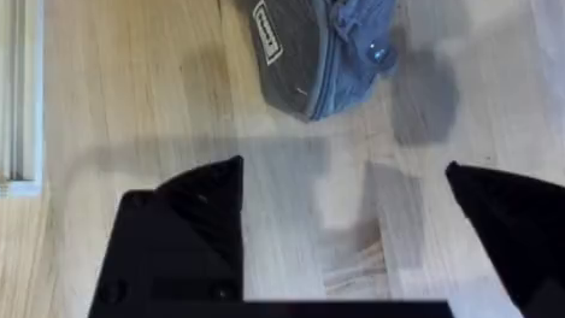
| camera range to the spot at pixel (292, 193) | 0.32 meters. |
| range the spot at pixel (148, 95) to the spot at pixel (292, 193) | 0.13 meters. |
| range the spot at pixel (377, 24) to the spot at pixel (74, 225) | 0.24 meters. |
| depth at the spot at pixel (300, 106) | 0.28 meters. |
| Euclidean the spot at pixel (240, 49)–the spot at pixel (374, 233) | 0.16 meters. |
| the spot at pixel (377, 24)/the spot at pixel (240, 49) farther from lens | The spot at pixel (240, 49). |
